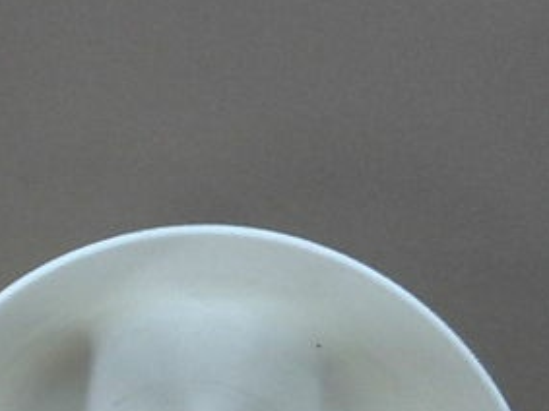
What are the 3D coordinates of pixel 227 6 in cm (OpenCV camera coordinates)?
(-1.1, -4.7, 21.5)

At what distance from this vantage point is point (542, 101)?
0.738 feet

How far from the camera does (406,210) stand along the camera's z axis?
21.5 cm

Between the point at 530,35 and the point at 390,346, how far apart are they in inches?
3.54

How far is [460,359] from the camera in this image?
17.6cm

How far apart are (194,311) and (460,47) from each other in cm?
9.3

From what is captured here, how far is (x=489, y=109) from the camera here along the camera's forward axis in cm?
22.2

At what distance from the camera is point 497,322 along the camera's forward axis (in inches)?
8.44

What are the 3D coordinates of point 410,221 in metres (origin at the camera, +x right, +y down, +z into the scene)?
(0.031, 0.004, 0.215)

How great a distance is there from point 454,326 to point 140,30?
0.100 m

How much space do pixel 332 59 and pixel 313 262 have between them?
62mm

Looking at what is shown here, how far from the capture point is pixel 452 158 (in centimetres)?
21.9

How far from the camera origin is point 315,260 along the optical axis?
175mm

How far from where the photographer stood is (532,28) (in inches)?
8.95

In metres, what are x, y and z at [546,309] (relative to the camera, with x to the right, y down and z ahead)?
(0.062, 0.024, 0.217)

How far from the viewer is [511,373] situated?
21.3 centimetres

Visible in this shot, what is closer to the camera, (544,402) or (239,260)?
(239,260)

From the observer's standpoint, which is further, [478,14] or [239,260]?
[478,14]

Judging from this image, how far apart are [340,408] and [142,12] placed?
101mm

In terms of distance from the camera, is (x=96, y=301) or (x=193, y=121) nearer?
(x=96, y=301)

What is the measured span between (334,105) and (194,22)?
0.126 ft
